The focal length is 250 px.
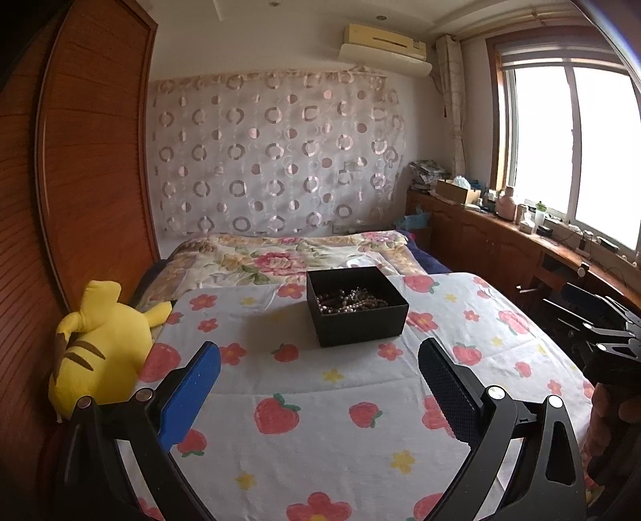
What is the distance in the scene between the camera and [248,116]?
1.67 metres

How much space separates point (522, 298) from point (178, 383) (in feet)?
4.17

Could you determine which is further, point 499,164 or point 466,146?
point 466,146

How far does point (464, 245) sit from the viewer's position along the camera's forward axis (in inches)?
62.11

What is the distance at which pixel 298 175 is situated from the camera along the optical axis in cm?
199.6

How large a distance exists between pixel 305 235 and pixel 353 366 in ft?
6.59

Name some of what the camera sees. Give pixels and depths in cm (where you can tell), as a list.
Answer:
- strawberry-print cloth [321,401]: 25.0 cm
- floral quilt [281,257]: 126.9 cm
- yellow plush toy [96,349]
- black open box [363,321]: 32.1 cm
- jewelry [351,301]: 39.3 cm
- wooden cabinet [501,245]: 123.3 cm

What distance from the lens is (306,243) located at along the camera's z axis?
1446 millimetres

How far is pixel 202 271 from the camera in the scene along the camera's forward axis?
3.353 ft

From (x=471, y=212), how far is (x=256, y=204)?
172.3 centimetres

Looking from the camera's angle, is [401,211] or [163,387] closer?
[163,387]

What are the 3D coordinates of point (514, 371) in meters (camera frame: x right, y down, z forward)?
(0.287, 0.146, 0.258)

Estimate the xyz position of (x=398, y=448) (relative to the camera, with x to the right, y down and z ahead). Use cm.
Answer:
(7.8, 17.6, 19.2)

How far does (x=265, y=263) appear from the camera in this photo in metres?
1.19

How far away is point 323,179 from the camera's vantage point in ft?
6.75

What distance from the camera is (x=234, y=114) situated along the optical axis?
164.0 centimetres

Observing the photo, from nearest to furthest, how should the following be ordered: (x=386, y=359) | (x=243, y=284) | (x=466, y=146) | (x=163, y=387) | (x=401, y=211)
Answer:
(x=163, y=387) → (x=386, y=359) → (x=243, y=284) → (x=466, y=146) → (x=401, y=211)

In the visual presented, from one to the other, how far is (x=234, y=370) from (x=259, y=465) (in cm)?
13.4
